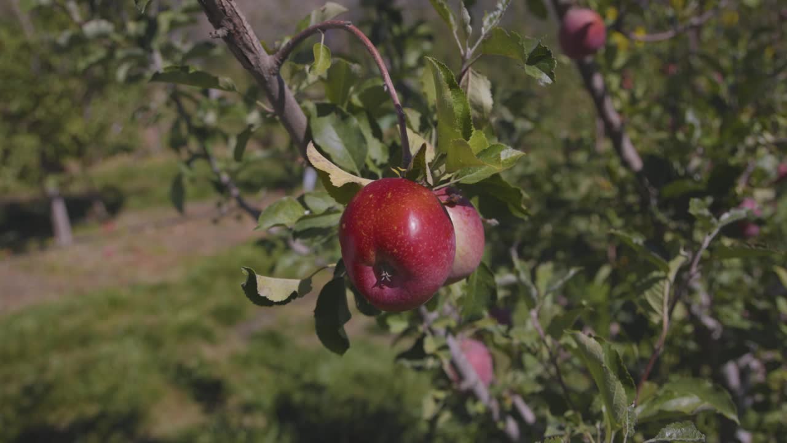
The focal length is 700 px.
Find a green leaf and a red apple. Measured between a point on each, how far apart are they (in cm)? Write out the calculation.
Green leaf: pixel (687, 400), depth ≈ 51.4 cm
Red apple: pixel (396, 243), depth ≈ 39.0 cm
Gap across the image ≈ 24.4 cm
Depth gap = 51.4 − 39.0 = 12.4 cm
Straight-line distance = √(gap across the image² + depth gap²) = √(24.4² + 12.4²) = 27.4 cm
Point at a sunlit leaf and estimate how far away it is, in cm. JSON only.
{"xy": [193, 78], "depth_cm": 47.4}
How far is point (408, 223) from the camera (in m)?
0.388
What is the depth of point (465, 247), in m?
0.438
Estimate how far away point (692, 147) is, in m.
0.764
